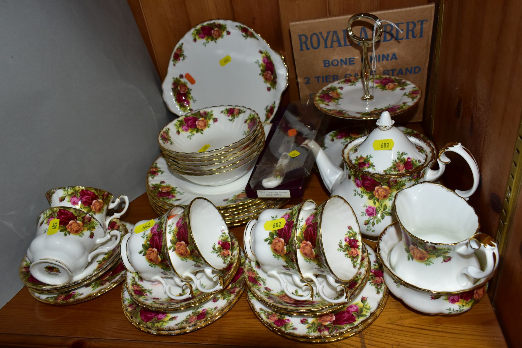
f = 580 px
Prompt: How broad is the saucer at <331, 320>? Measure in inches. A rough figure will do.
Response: Approximately 6 inches

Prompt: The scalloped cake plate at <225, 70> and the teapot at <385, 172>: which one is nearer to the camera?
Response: The teapot

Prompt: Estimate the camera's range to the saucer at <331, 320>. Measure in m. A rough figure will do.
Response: Approximately 0.73 metres

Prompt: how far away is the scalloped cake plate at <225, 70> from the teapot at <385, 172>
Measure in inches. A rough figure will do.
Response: Approximately 17 inches

